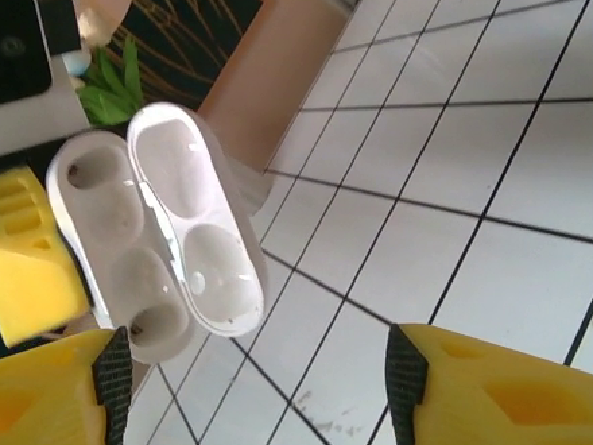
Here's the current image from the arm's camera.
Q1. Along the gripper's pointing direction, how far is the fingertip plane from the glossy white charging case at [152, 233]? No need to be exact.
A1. Something like 5 centimeters.

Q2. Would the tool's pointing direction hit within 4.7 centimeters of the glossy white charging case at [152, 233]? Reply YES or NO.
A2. YES

